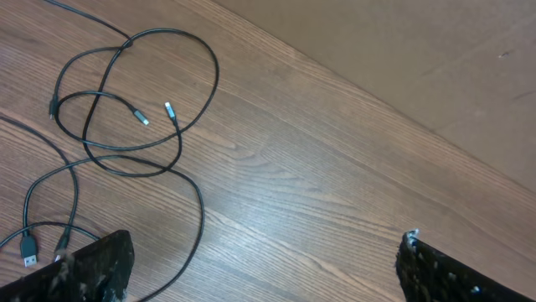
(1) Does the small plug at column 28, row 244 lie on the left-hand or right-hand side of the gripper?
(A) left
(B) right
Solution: A
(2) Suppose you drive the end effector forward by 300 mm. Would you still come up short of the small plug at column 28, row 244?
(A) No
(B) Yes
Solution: A
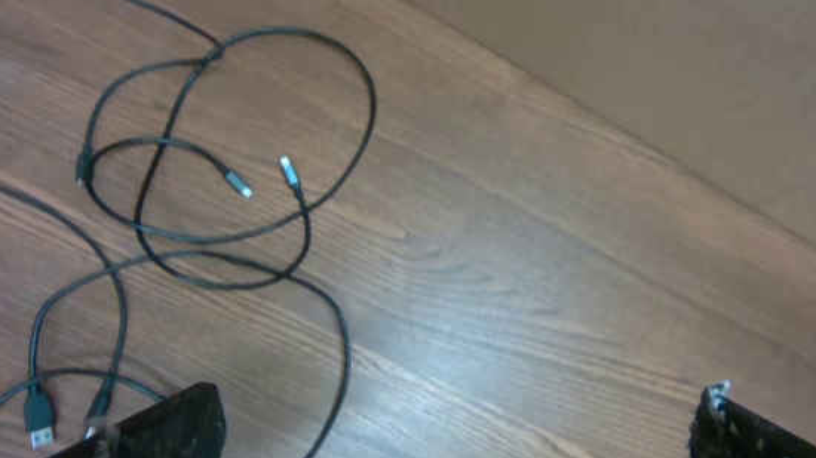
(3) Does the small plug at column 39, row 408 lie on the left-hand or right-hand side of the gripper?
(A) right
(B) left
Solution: B
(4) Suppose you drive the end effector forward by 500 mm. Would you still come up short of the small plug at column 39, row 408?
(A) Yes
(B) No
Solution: B
